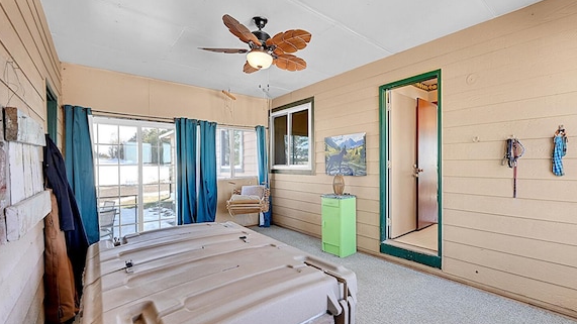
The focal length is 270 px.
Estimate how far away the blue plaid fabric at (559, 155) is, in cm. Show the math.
Endpoints: (561, 135), (557, 176)
Real size ≈ 34.7 cm
Apparent size = √((561 − 557)² + (176 − 135)²) = 41 px
Depth = focal length × real size ÷ apparent size = 270 × 34.7 ÷ 41 = 228.5 cm
